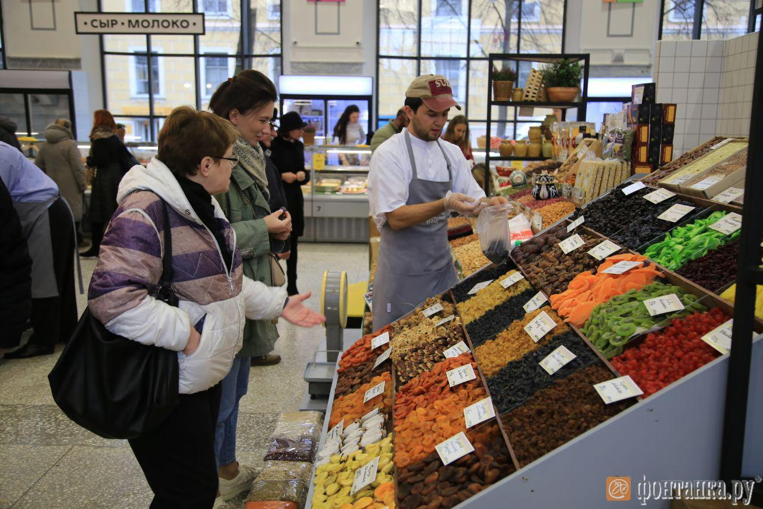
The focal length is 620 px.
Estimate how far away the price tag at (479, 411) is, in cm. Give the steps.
Opposite edges: (464, 418), (493, 406)
Physical size ≈ 9.3 cm
Size in pixels = √((493 − 464)² + (418 − 406)²) = 31 px
Distance = focal length × physical size / size in pixels = 620 × 9.3 / 31 = 186.0 cm
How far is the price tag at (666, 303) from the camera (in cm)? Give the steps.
Opposite edges: (646, 309), (680, 301)
Physical size ≈ 10.1 cm
Size in pixels = √((680 − 646)² + (309 − 301)²) = 35 px
Distance = focal length × physical size / size in pixels = 620 × 10.1 / 35 = 178.9 cm
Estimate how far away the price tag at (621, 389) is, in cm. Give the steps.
Opposite edges: (593, 386), (643, 392)
Physical size ≈ 12.4 cm
Size in pixels = √((643 − 593)² + (392 − 386)²) = 50 px
Distance = focal length × physical size / size in pixels = 620 × 12.4 / 50 = 153.8 cm
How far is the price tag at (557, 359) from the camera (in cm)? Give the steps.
Opposite edges: (544, 369), (569, 350)
Physical size ≈ 9.4 cm
Size in pixels = √((569 − 544)² + (369 − 350)²) = 31 px
Distance = focal length × physical size / size in pixels = 620 × 9.4 / 31 = 188.0 cm
